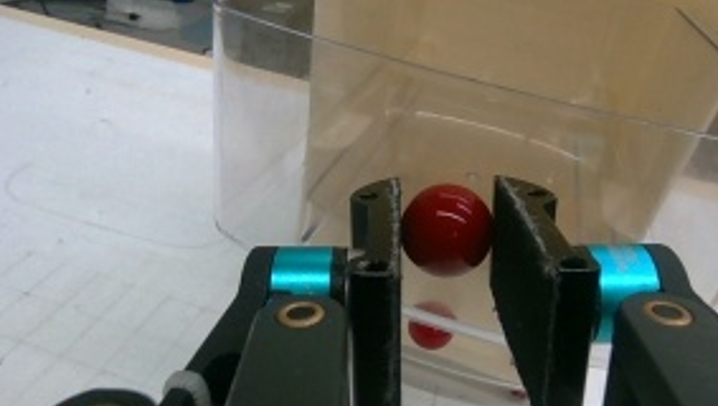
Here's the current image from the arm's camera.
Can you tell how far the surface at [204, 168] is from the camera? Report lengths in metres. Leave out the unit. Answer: 0.368
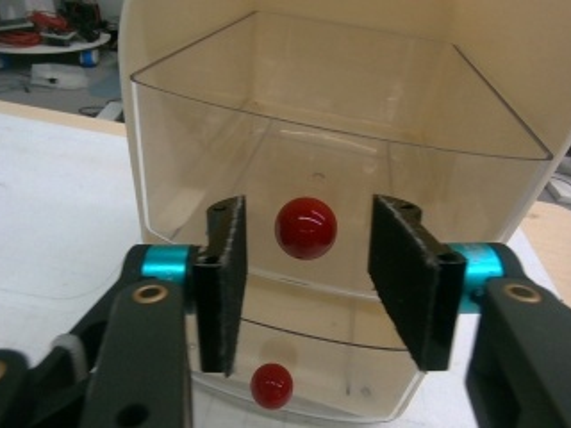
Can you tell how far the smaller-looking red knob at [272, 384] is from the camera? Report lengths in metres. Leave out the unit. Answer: 0.151
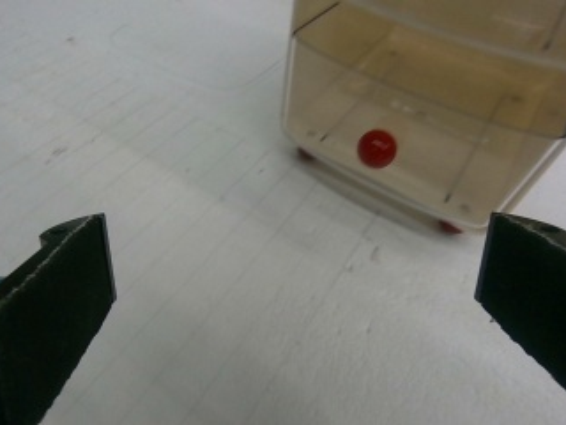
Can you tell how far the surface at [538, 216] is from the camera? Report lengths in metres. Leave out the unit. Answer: 0.232
